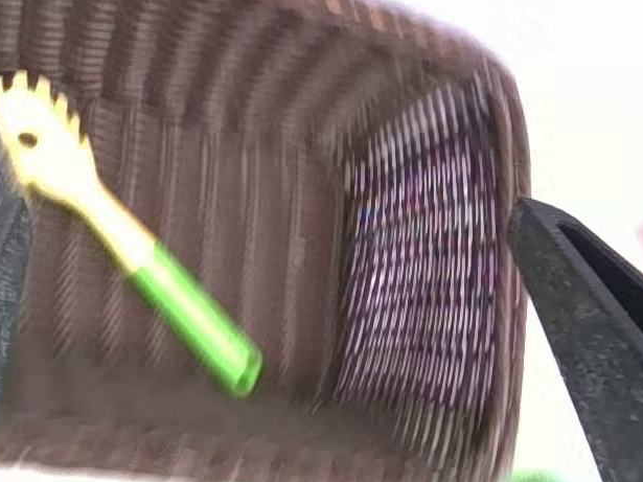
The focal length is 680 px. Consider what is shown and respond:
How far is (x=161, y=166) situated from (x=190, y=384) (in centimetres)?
10.8

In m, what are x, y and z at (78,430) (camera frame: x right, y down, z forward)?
(-0.078, 0.061, 0.207)

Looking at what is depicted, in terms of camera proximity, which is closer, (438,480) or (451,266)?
(438,480)

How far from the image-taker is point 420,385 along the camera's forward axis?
0.991 feet

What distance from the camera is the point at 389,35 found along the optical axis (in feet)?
0.98

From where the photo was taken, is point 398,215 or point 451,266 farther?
point 398,215

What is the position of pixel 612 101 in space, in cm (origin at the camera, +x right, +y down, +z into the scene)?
(18.5, -9.0, 47.0)

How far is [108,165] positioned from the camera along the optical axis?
0.32 m

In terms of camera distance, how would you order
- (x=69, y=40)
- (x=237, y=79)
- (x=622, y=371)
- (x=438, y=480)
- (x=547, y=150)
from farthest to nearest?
1. (x=547, y=150)
2. (x=237, y=79)
3. (x=69, y=40)
4. (x=438, y=480)
5. (x=622, y=371)

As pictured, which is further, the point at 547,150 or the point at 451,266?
the point at 547,150

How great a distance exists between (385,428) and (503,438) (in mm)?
49

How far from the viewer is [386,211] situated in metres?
0.35

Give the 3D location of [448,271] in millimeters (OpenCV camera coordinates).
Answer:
(54, 13, 311)

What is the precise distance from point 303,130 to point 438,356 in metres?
0.14

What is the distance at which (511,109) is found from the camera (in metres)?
0.31

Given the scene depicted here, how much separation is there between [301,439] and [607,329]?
0.18 m

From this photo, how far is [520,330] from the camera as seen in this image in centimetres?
28.5

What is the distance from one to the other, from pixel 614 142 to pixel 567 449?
0.649ft

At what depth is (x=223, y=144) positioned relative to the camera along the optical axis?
13.76 inches

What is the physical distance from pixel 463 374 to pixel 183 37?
188 millimetres

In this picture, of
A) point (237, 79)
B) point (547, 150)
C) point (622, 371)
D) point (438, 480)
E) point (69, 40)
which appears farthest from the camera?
point (547, 150)

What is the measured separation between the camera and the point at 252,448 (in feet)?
0.76

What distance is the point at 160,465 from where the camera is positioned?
21.3 centimetres
